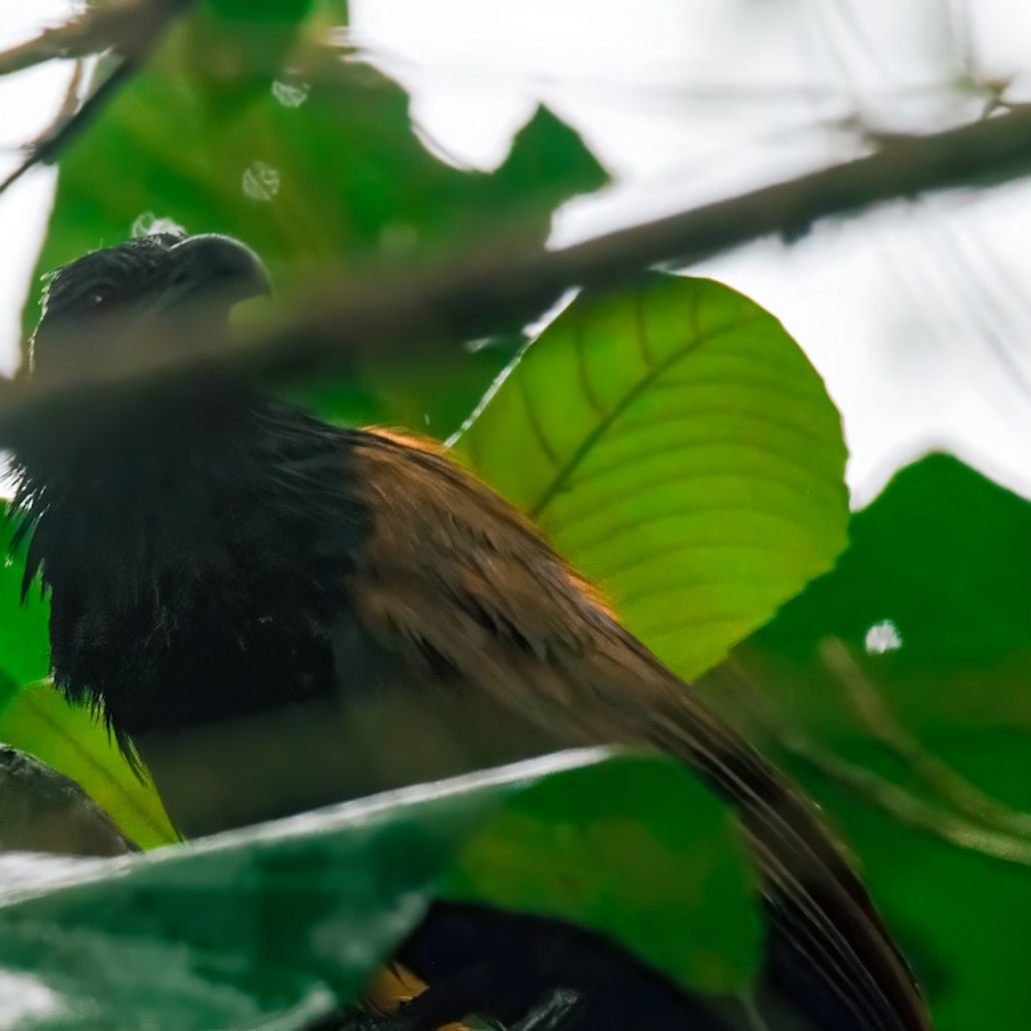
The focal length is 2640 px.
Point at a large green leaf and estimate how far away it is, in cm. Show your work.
Location: (673, 460)
Edge pixels: (555, 321), (790, 595)
Apparent size = sqrt((790 - 555)^2 + (595 - 321)^2) = 361 px
Real size: about 8.2 cm
Distance = focal length * real size / apparent size = 2640 * 8.2 / 361 = 60.0 cm
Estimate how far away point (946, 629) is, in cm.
60.2
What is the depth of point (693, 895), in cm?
39.9
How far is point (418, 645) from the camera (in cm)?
57.4
